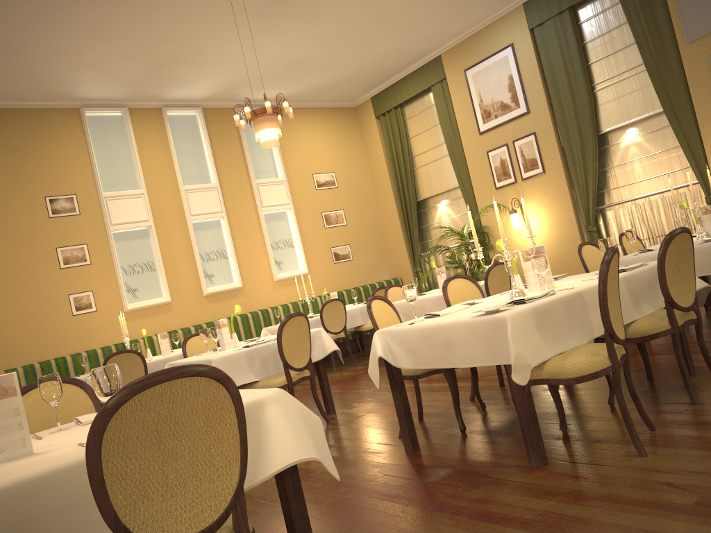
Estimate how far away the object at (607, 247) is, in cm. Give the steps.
Edge pixels: (599, 249), (618, 243)
Actual size ~ 11.8 cm
Size in pixels = sqrt((618 - 599)**2 + (249 - 243)**2) = 20 px
Focal length ~ 620 px
Depth = focal length * actual size / size in pixels = 620 * 11.8 / 20 = 365.8 cm
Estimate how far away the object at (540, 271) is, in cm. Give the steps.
Edge pixels: (536, 253), (546, 290)
Actual size ~ 21.6 cm
Size in pixels = sqrt((546 - 536)**2 + (290 - 253)**2) = 38 px
Depth = focal length * actual size / size in pixels = 620 * 21.6 / 38 = 352.4 cm
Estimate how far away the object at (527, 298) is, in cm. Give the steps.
Edge pixels: (505, 305), (555, 292)
Actual size ~ 28.1 cm
Size in pixels = sqrt((555 - 505)**2 + (305 - 292)**2) = 52 px
Depth = focal length * actual size / size in pixels = 620 * 28.1 / 52 = 335.0 cm
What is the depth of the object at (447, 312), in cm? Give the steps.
Edge pixels: (424, 318), (468, 305)
Actual size ~ 27.9 cm
Size in pixels = sqrt((468 - 424)**2 + (318 - 305)**2) = 46 px
Depth = focal length * actual size / size in pixels = 620 * 27.9 / 46 = 376.0 cm
